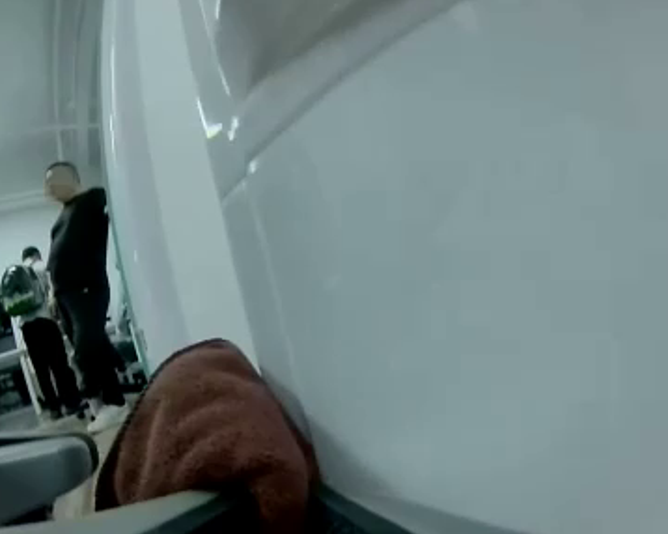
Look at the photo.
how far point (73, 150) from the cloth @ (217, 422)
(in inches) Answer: I get 182.1 inches.
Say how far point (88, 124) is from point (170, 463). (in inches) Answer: The distance is about 175.1 inches.
